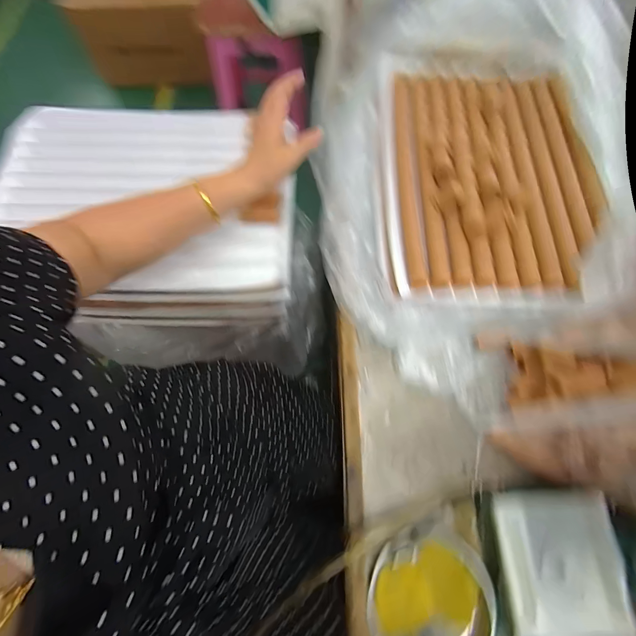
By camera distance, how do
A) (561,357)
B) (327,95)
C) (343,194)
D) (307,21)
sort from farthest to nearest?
(327,95) > (307,21) > (343,194) > (561,357)

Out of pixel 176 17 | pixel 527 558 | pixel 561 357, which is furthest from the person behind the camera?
pixel 176 17

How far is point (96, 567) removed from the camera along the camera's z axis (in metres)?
0.163

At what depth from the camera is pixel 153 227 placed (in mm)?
365

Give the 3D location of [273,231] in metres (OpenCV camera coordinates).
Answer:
(-0.067, -0.130, 0.458)

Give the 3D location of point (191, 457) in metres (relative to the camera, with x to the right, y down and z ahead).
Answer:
(-0.127, 0.140, 0.305)

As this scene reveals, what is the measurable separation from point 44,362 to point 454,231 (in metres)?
0.437

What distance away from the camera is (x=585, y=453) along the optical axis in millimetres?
351

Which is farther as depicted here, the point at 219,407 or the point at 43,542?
the point at 219,407

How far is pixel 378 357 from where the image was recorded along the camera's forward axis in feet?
1.379

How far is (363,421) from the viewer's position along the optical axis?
40.2cm

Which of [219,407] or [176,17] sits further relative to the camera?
[176,17]

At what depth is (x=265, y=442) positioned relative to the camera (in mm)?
448

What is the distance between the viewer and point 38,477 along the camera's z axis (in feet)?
0.555

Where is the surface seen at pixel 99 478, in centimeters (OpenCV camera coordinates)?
(-13.0, 9.5, 18.0)

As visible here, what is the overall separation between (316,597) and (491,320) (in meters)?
0.445

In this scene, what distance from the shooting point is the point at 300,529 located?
491mm

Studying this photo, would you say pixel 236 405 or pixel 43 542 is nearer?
pixel 43 542

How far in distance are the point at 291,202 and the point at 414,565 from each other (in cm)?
57.0

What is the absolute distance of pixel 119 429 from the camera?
18.9cm

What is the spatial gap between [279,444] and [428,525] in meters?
0.223

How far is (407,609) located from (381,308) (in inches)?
13.09

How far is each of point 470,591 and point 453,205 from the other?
469 millimetres
